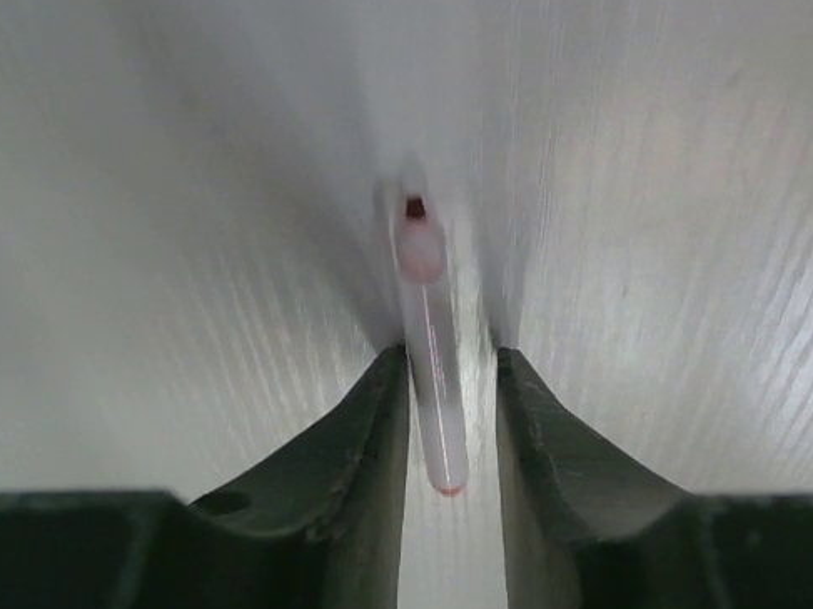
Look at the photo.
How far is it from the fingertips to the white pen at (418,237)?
Roughly 1.3 inches.
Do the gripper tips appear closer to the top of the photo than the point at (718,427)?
Yes.
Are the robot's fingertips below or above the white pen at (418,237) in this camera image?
Below.
